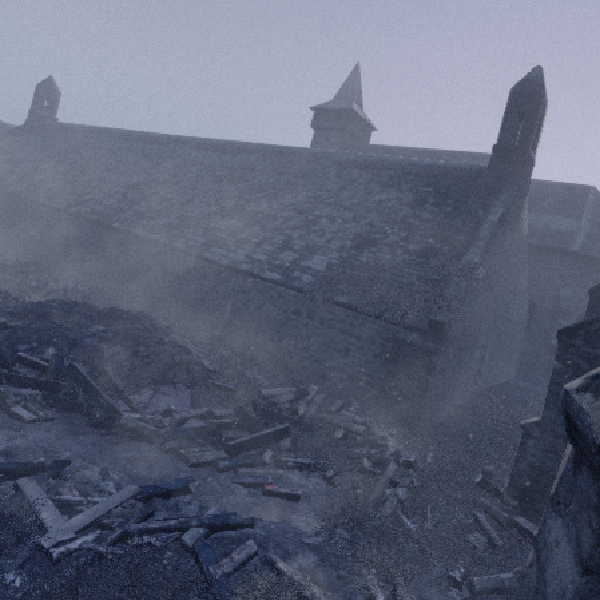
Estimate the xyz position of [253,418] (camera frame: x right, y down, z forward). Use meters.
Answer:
(-0.92, 2.42, 9.32)

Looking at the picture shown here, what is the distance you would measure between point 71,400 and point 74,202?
17867mm

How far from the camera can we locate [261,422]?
32.3 feet

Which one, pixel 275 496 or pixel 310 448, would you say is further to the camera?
pixel 310 448

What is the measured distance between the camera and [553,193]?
24894mm

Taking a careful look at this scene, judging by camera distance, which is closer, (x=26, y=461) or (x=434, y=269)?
(x=26, y=461)

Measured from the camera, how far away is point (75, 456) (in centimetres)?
788

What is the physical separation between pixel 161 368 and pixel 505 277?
13159 millimetres

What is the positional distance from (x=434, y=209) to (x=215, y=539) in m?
12.5

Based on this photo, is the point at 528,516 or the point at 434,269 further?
the point at 434,269

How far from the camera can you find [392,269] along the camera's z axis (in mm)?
13350

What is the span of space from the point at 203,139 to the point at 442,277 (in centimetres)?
2020

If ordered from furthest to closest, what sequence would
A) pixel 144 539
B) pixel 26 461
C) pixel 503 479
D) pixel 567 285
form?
pixel 567 285, pixel 503 479, pixel 26 461, pixel 144 539

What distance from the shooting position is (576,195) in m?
24.1

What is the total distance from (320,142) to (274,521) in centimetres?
3281

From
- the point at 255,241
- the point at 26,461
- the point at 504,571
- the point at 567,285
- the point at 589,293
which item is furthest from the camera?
the point at 567,285

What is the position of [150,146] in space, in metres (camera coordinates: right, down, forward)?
(-9.87, -10.38, 28.99)

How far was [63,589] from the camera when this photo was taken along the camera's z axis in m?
5.06

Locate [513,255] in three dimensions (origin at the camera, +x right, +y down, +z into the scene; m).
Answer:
(8.84, -1.84, 16.70)

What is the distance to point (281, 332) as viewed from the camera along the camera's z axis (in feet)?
47.5

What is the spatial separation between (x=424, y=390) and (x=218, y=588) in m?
6.97

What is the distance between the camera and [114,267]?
20526mm

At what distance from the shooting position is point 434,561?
680cm
